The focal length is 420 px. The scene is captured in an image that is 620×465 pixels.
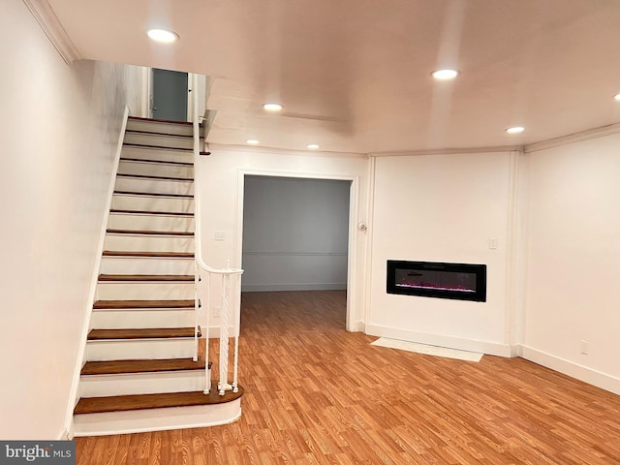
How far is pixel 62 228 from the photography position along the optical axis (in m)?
2.29

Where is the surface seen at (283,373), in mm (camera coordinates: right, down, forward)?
(-245, 1299, 3895)

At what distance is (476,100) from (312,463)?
2.56 meters

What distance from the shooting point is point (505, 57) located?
218cm

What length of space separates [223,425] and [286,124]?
8.26 ft

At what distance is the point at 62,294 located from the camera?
2.36m

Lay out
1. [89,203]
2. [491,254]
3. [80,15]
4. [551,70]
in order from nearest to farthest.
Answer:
1. [80,15]
2. [551,70]
3. [89,203]
4. [491,254]

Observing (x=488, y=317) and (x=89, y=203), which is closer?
(x=89, y=203)

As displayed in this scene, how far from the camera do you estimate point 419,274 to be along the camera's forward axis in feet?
16.5

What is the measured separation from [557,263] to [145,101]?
5816mm

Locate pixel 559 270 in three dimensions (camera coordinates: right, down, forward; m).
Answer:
(2.45, 0.38, 4.16)

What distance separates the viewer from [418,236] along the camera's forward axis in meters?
5.02

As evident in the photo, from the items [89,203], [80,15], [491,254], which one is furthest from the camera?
[491,254]

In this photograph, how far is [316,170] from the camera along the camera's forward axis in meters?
5.30

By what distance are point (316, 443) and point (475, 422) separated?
1.18 m

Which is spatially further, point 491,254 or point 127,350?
point 491,254

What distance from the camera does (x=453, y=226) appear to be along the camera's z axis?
15.9 feet

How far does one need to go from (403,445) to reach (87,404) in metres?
2.02

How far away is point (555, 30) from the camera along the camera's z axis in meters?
1.87

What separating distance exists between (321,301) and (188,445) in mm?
4999

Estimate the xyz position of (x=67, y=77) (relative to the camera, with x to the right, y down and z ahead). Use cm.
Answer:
(-130, -84, 227)

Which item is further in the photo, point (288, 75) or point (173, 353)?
point (173, 353)

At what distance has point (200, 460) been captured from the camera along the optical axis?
243 cm
